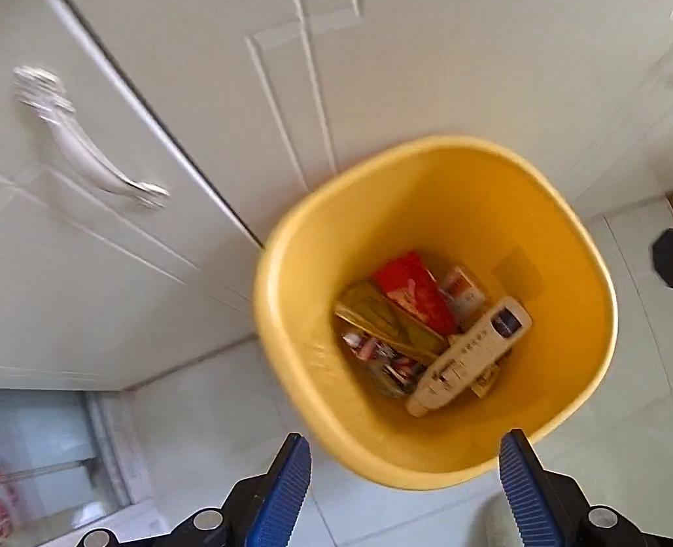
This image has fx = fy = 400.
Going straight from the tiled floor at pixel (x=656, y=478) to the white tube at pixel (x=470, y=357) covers 64cm.
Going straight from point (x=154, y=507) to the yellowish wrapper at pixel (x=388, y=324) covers 67cm.
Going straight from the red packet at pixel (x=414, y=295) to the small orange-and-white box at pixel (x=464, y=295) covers 6cm.
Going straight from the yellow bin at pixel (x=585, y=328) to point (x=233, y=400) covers 64cm.
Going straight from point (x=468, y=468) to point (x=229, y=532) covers 17cm.
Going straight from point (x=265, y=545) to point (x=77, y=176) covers 21cm.
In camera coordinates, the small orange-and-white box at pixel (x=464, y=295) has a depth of 43cm.
